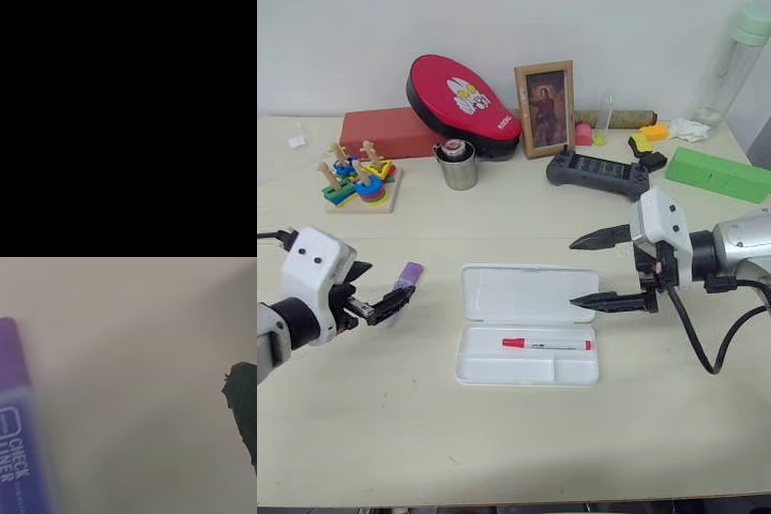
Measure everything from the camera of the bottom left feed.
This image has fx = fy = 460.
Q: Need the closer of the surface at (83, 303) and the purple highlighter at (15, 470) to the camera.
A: The purple highlighter at (15, 470) is closest.
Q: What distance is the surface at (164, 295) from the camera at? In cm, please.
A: Somewhere near 21.7 centimeters.
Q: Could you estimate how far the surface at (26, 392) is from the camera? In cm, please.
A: Somewhere near 18.6 centimeters.
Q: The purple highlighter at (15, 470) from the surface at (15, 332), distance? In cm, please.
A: Estimated: 6.3 centimeters.
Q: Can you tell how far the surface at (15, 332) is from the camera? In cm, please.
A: 19.9 centimeters or so.
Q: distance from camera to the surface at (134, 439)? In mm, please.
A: That's 188 millimeters.
